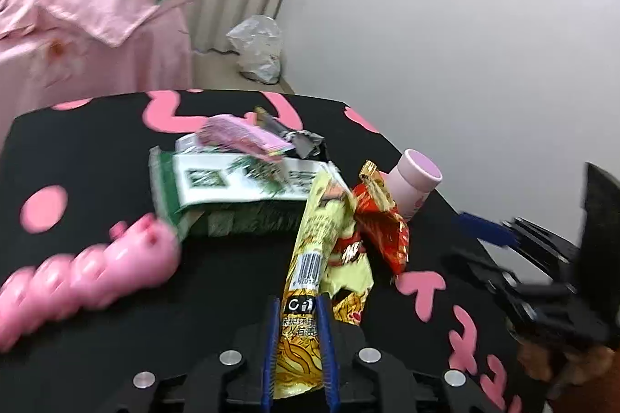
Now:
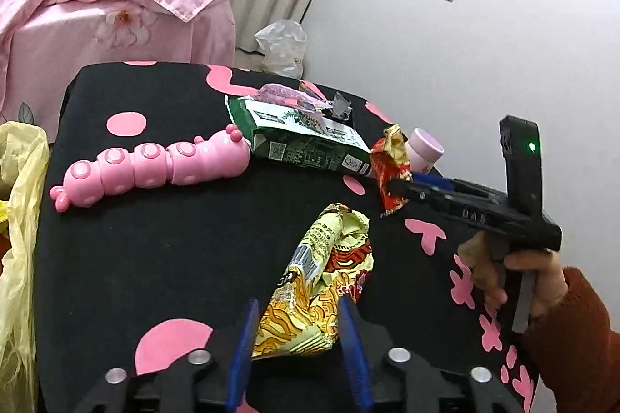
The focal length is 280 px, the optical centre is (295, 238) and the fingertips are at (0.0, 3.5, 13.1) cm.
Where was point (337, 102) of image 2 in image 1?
[299, 141]
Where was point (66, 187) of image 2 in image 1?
out of view
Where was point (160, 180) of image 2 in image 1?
[72, 310]
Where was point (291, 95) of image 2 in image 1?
[238, 134]
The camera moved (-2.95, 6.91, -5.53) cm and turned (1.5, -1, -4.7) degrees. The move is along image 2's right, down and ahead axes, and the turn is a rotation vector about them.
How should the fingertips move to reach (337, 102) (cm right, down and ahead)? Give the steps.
Same point in image 1: (299, 141)
Lens distortion: too large to triangulate
Depth ~ 25.1 cm
Right of the camera ~ 4.2 cm
Down from the camera ~ -13.4 cm
Offset = (right, down, depth) - fingertips = (4.2, -13.4, 25.1) - (0.0, 3.5, 13.1) = (4.2, -16.9, 12.0) cm
Would the fingertips close on that exact spot? no
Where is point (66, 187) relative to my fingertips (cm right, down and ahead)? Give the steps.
Same point in image 1: out of view, so can't triangulate
Depth ~ 12.4 cm
Right of the camera ~ -13.8 cm
Down from the camera ~ -3.0 cm
Offset = (right, down, depth) - fingertips = (-13.8, -3.0, 12.4) - (0.0, 3.5, 13.1) = (-13.8, -6.5, -0.7) cm
Would the fingertips close on that exact spot? no
